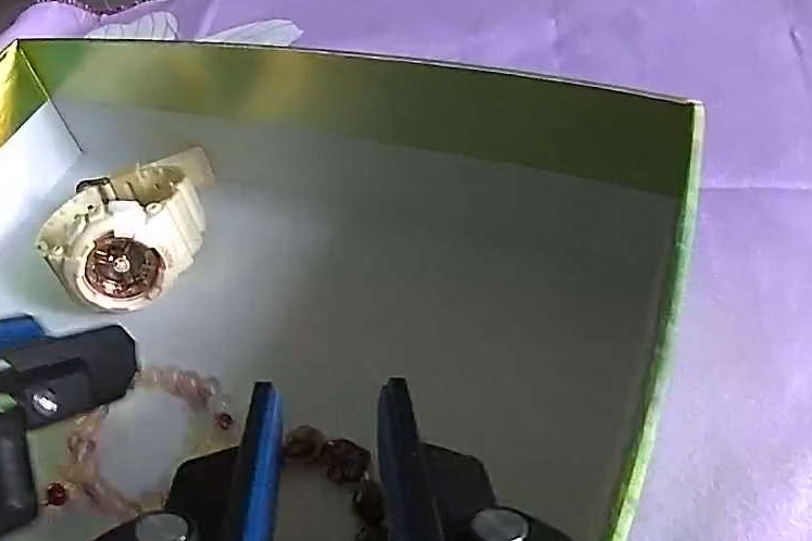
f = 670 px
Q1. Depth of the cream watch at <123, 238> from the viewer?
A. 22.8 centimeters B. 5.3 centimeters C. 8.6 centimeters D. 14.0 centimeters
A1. A

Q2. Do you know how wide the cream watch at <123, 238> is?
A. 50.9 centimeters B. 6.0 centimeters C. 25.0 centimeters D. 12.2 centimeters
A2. B

